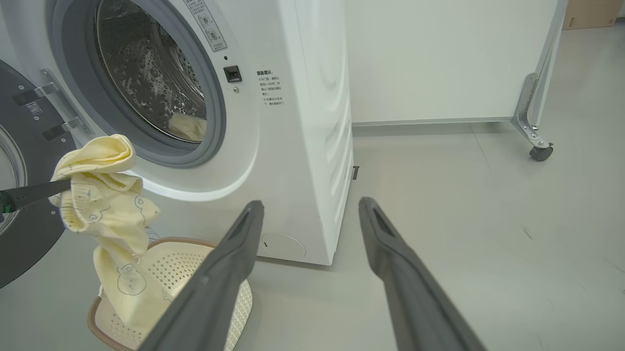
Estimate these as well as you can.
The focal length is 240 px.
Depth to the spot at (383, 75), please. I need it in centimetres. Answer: Roughly 82.8 cm.
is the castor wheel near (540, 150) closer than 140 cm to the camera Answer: Yes.
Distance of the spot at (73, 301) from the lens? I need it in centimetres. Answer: Approximately 63.2 cm.
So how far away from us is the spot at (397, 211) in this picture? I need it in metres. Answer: That's 0.686 m.
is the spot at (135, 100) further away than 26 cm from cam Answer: Yes.
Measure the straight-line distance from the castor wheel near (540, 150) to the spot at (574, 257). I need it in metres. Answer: 0.361 m or so.
